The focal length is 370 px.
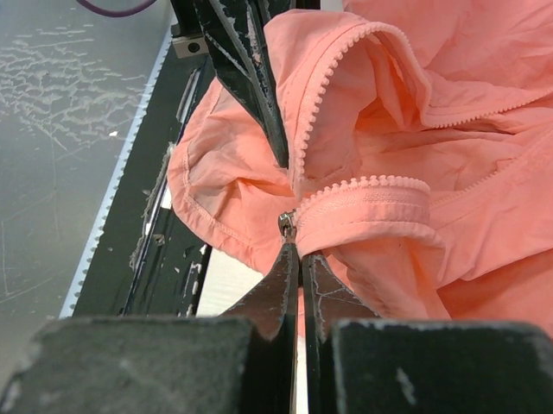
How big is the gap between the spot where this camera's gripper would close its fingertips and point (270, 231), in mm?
148

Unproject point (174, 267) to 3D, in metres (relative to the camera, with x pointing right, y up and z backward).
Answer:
(-0.089, -0.054, -0.337)

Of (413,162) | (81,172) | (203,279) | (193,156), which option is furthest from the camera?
(81,172)

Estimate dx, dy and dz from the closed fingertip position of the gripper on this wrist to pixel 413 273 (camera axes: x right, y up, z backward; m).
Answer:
(0.047, -0.011, -0.003)

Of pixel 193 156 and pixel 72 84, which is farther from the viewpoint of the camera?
pixel 72 84

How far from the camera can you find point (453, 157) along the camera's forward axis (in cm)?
27.4

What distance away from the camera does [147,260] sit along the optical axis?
34.8cm

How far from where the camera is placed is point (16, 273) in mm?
382

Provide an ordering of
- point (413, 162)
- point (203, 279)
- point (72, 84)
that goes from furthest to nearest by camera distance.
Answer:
1. point (72, 84)
2. point (203, 279)
3. point (413, 162)

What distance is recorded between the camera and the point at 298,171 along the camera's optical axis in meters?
0.146

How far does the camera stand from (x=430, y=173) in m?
0.277

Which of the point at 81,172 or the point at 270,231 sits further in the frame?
the point at 81,172

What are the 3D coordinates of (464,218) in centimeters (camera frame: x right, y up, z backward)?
(11.9, -0.7, -22.8)

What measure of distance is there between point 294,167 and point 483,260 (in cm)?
13.9

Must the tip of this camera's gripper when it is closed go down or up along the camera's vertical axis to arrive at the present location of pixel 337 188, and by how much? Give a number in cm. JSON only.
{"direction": "up", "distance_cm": 2.4}

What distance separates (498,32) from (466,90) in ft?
0.178

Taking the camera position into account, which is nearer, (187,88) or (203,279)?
(203,279)

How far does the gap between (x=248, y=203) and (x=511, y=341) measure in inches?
11.00

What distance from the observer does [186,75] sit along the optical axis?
16.83 inches

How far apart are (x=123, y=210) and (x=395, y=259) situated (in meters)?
0.304

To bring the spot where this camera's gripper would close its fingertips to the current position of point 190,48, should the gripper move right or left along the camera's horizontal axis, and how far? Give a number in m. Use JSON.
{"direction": "left", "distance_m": 0.057}

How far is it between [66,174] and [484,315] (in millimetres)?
417

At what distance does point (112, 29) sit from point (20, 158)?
19.9cm

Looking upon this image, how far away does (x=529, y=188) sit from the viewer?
0.706 feet

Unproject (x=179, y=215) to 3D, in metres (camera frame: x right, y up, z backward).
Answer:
(-0.088, -0.008, -0.350)

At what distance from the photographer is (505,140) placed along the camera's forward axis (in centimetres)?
25.9

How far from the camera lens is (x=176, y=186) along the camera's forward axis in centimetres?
36.5
